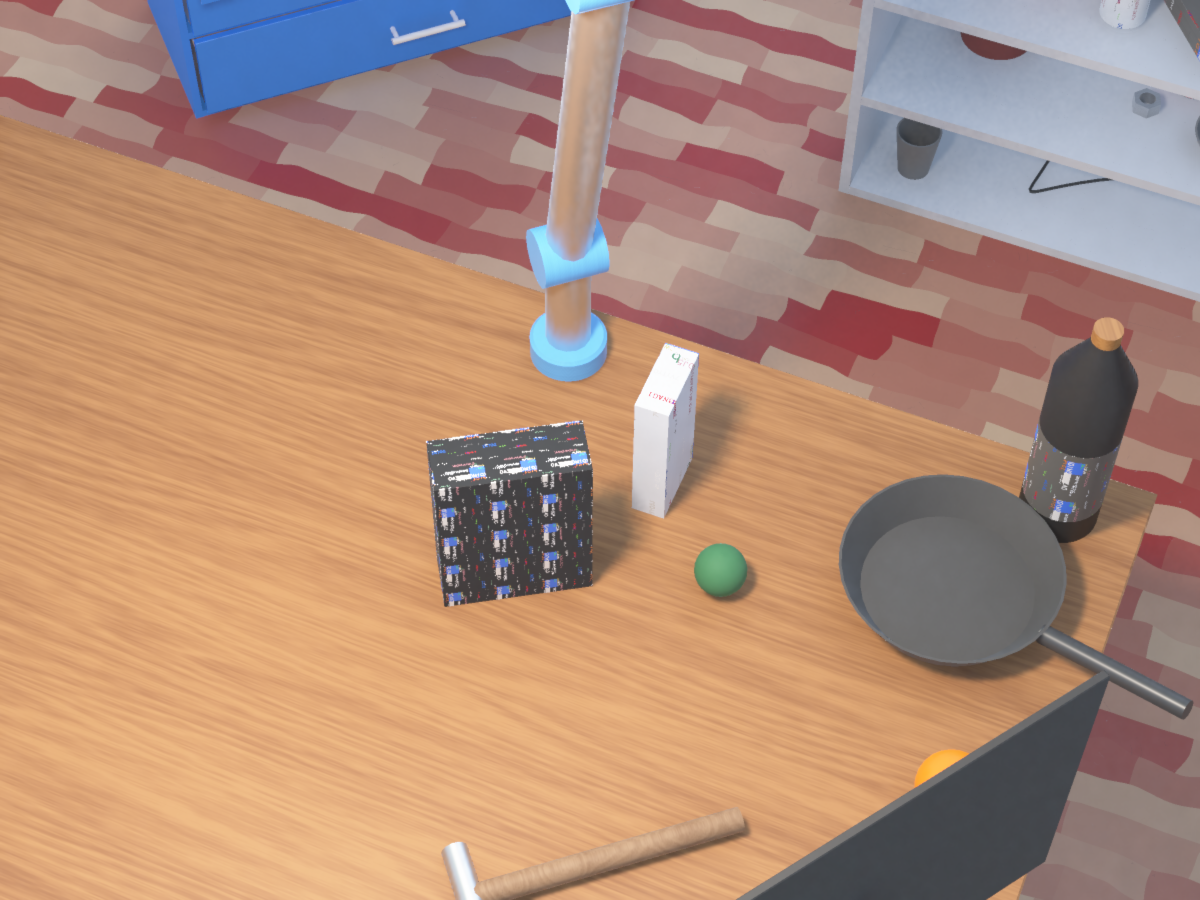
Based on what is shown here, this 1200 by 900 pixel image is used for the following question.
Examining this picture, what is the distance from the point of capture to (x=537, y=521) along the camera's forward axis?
7.735 feet

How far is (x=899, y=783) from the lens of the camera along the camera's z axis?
2.332m

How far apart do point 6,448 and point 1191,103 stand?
73.53 inches

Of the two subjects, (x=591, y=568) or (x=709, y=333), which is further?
(x=709, y=333)

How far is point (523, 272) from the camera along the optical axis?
3.549 m

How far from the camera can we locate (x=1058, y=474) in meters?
2.418

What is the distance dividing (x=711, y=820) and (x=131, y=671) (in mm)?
627

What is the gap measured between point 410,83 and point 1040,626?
1772 millimetres

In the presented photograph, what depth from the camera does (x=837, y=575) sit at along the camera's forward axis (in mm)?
2483

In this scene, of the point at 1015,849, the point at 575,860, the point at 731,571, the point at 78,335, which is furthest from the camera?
the point at 78,335

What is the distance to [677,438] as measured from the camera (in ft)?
8.065

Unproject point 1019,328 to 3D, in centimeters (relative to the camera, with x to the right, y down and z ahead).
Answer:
(63.4, -18.4, 348.8)

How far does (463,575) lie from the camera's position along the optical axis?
95.00 inches

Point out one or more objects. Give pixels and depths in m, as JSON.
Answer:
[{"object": "pan", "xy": [967, 579], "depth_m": 2.476}]

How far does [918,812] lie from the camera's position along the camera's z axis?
74.20 inches

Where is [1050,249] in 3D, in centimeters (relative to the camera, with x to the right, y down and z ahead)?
(69.6, -31.0, 356.5)

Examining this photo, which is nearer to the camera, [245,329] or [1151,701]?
[1151,701]

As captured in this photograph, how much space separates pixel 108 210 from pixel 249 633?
0.643 m
